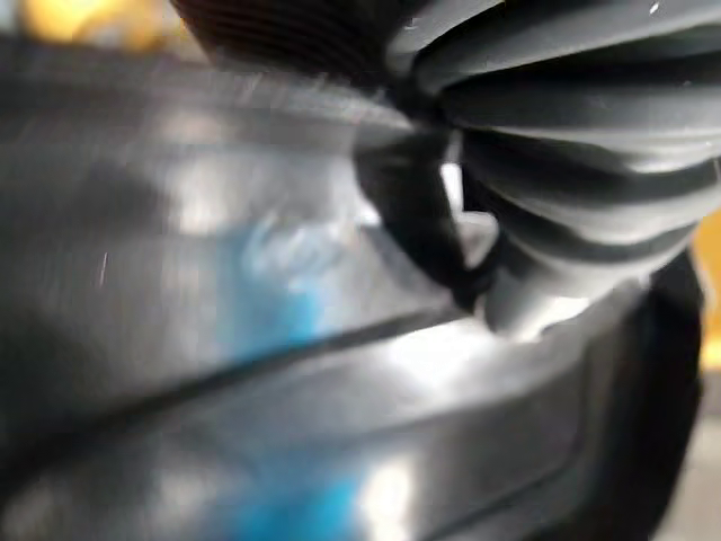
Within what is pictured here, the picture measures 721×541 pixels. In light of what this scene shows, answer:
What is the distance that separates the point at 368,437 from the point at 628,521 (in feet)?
0.41

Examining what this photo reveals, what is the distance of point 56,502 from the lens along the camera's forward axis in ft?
0.20

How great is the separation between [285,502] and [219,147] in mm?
87

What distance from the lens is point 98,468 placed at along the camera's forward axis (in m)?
0.06

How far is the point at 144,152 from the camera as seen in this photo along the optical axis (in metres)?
0.06

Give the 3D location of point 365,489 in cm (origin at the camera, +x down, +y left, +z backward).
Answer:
(6.1, 0.2, -10.0)

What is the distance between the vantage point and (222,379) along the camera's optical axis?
0.250 feet

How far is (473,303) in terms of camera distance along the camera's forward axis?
0.10m

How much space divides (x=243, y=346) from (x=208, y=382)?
10 millimetres

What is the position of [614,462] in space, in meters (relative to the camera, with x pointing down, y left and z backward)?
(0.080, -0.106, -0.150)

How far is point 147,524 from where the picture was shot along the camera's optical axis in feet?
0.23

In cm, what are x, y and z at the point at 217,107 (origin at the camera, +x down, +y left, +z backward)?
(-3.2, 2.9, -6.4)

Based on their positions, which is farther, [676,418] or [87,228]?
[676,418]

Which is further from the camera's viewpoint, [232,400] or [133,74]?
[232,400]

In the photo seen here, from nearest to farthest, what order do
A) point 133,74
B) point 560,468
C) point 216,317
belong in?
1. point 133,74
2. point 216,317
3. point 560,468

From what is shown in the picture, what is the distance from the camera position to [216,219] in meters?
0.07

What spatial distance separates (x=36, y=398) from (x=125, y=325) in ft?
0.06

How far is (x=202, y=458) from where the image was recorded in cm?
7.5

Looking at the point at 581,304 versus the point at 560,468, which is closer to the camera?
the point at 581,304

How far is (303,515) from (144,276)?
0.237ft

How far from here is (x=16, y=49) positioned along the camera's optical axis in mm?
44

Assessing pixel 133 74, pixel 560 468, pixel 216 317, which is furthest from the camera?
pixel 560 468

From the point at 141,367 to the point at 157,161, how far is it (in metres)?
0.04
